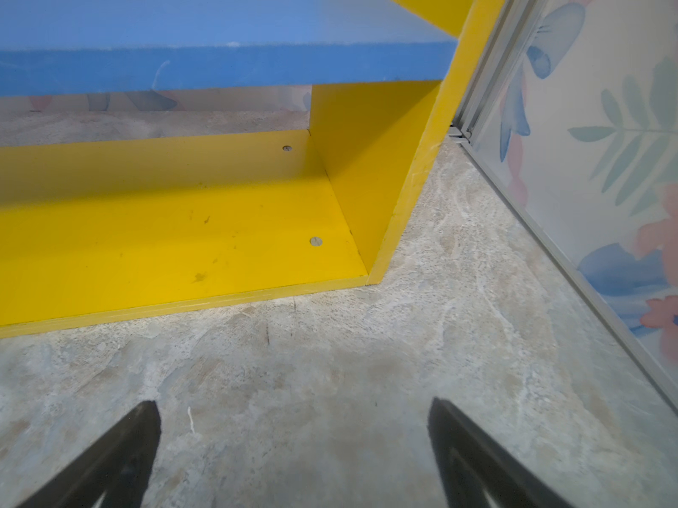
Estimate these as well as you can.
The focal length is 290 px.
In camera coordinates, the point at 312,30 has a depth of 9.8 centimeters.
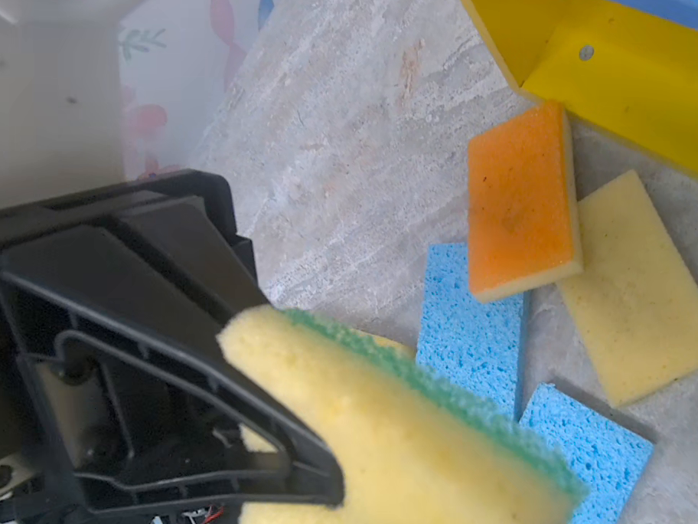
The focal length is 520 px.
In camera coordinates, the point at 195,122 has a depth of 65.1 centimeters.
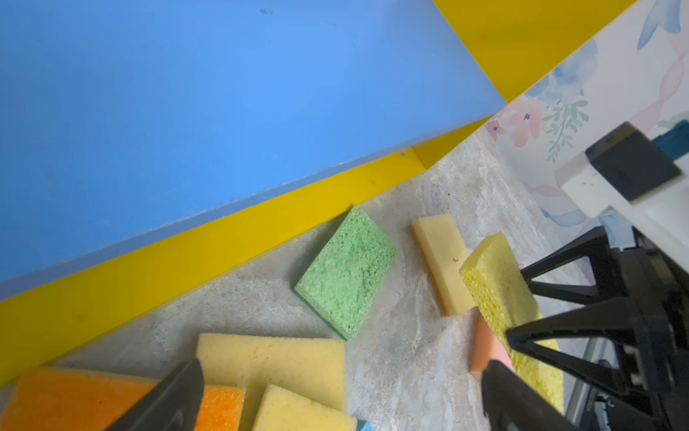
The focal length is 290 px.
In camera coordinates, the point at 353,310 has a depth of 27.4 centimeters.
